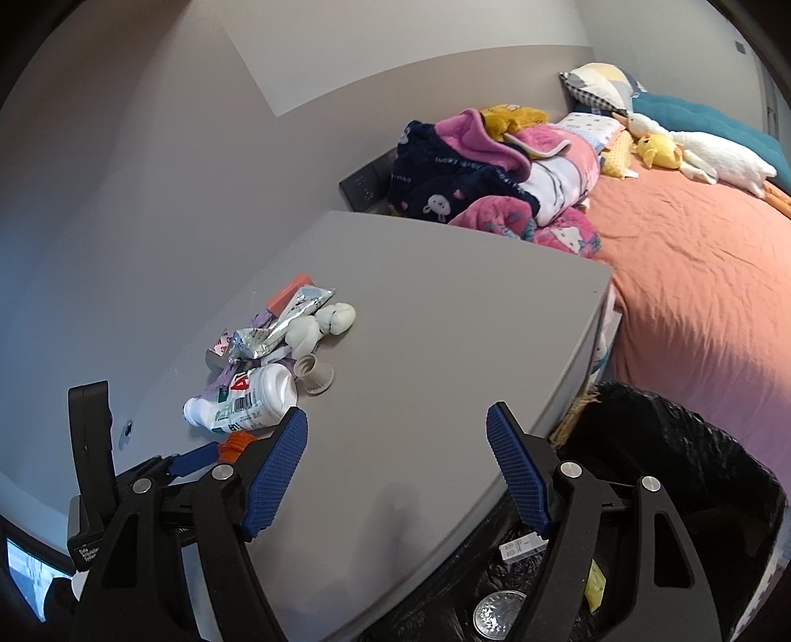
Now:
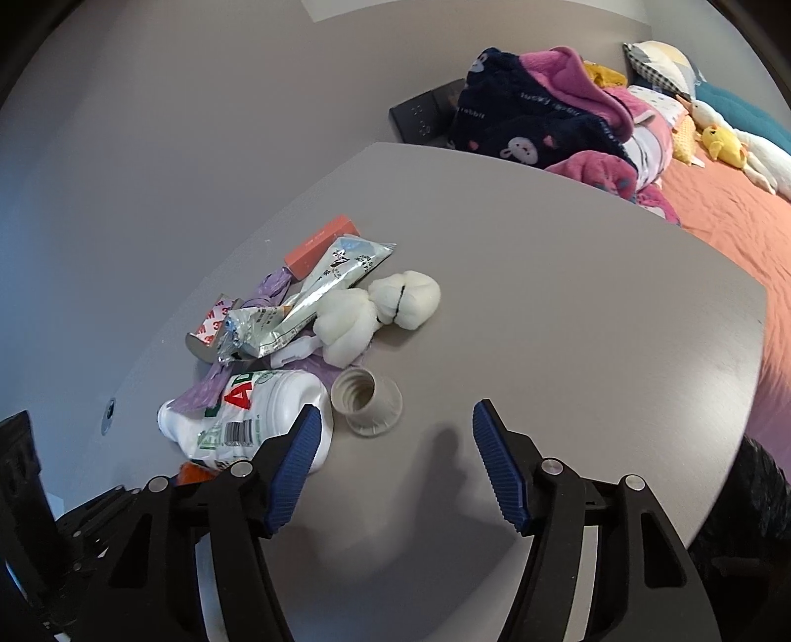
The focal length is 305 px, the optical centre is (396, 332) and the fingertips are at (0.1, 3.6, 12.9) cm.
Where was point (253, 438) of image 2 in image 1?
[252, 403]
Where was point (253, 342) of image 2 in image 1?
[251, 348]
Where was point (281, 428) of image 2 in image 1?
[267, 395]
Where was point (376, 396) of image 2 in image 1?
[315, 367]
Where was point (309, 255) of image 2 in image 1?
[282, 299]
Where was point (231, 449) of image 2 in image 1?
[239, 414]
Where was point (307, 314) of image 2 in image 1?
[281, 334]
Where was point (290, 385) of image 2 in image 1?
[271, 370]
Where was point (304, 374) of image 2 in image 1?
[279, 364]
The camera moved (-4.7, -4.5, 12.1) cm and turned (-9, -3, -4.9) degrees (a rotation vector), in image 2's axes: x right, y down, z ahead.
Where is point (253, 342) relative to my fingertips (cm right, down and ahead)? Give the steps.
Same point in image 1: (251, 348)
Lens distortion: small
With the camera's turn undone = (251, 348) rotated by (9, 3, 4.9) degrees = (270, 289)
Parallax in y = 289 - 342 = -53 px
Pixels from centre = 289 - 332 = -43 px
Depth = (focal length * move down - pixels from centre * move ahead) / parallax = (305 * (-4.5) - (-43) * 12.1) / (-53) = (-1372.5 - (-520.3)) / (-53) = -852.2 / (-53) = 16.1 cm
Right of the camera ~ -8.3 cm
Down from the camera ~ 0.6 cm
Offset = (right, down, depth) - fingertips = (-8.3, 0.6, 16.1) - (0.1, 3.6, 12.9) = (-8.4, -3.0, 3.2) cm
If I closed now, would that point be between the fingertips? no
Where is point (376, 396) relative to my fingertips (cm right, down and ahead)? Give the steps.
Same point in image 1: (315, 367)
Lens distortion: small
With the camera's turn undone = (315, 367) rotated by (9, 3, 4.9) degrees = (332, 313)
Parallax in y = 313 - 396 = -83 px
Pixels from centre = 313 - 332 = -19 px
Depth = (focal length * move down - pixels from centre * move ahead) / parallax = (305 * (-4.5) - (-19) * 12.1) / (-83) = (-1372.5 - (-229.9)) / (-83) = -1142.6 / (-83) = 13.8 cm
Right of the camera = (x - centre x) * depth / focal length = (376 - 396) * 13.8 / 305 = -0.9 cm
Down from the camera = (y - centre y) * depth / focal length = (396 - 332) * 13.8 / 305 = 2.9 cm
Offset = (right, down, depth) - fingertips = (-0.9, 2.9, 13.8) - (0.1, 3.6, 12.9) = (-1.0, -0.7, 0.9) cm
If I closed now, would that point be between the fingertips? maybe
